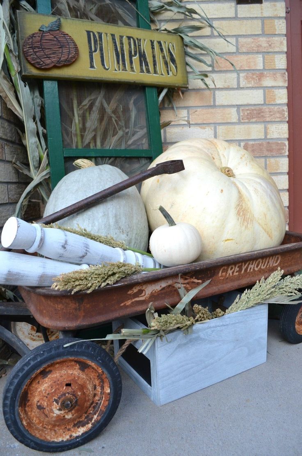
From the lens, the large white pumpkin at <218, 198> is about 4 ft away.
The depth of the point at <13, 77> is 5 ft.
As far as I can tell, the small white pumpkin at <175, 242> is 4 ft from the camera.
